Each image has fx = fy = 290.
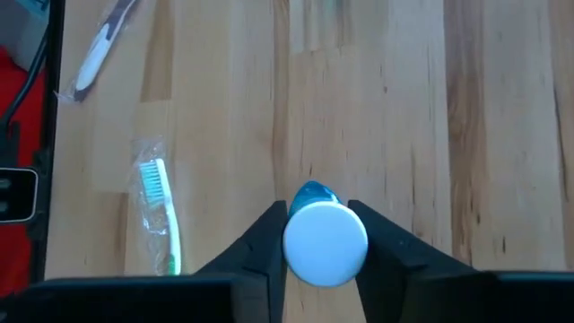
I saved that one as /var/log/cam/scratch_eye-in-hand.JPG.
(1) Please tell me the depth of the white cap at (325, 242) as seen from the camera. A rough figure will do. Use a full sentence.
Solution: From the lens, the white cap at (325, 242) is about 8 centimeters away.
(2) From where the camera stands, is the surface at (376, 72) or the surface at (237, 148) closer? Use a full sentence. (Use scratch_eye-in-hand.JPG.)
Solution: Of the surface at (376, 72) and the surface at (237, 148), the shallower in depth is the surface at (376, 72).
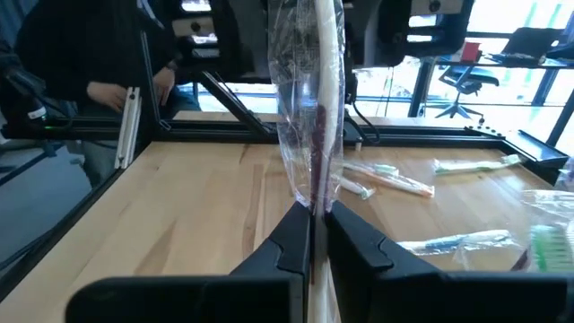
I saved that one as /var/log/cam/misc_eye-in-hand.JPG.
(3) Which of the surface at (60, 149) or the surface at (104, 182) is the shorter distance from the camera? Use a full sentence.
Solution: Comparing the surface at (60, 149) with the surface at (104, 182), the nearer to the camera is the surface at (104, 182).
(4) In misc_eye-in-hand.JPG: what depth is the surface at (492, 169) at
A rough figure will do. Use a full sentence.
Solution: The distance between the lens and the surface at (492, 169) is 53 centimeters.
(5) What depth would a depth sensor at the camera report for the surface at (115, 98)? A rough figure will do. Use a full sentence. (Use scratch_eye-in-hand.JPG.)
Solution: Along the camera's viewing axis, the surface at (115, 98) is 23 centimeters out.
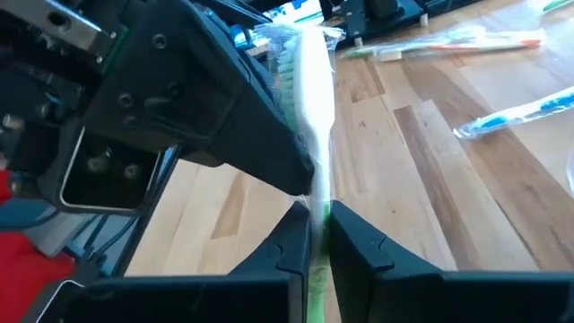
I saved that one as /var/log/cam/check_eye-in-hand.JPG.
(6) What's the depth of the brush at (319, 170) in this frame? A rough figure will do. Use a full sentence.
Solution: Along the camera's viewing axis, the brush at (319, 170) is 10 centimeters out.
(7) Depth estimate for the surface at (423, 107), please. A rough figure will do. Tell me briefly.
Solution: The surface at (423, 107) sits 32 centimeters from the camera.
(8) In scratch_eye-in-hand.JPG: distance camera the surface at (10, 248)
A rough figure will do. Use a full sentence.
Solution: From where the picture was taken, the surface at (10, 248) is about 26 centimeters away.
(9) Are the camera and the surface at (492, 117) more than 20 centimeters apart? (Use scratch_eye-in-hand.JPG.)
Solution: No
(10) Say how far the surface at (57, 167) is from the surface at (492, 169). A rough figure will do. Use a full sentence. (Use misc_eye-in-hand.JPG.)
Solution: The 3D distance between the surface at (57, 167) and the surface at (492, 169) comes to 247 centimeters.
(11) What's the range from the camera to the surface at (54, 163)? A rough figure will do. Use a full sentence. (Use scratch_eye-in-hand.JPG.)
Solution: Seen from the camera, the surface at (54, 163) lies at a depth of 25 centimeters.
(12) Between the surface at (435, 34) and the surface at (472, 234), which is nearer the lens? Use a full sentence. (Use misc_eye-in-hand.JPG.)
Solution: In the depth comparison of the surface at (472, 234) and the surface at (435, 34), the closer one is the surface at (435, 34).
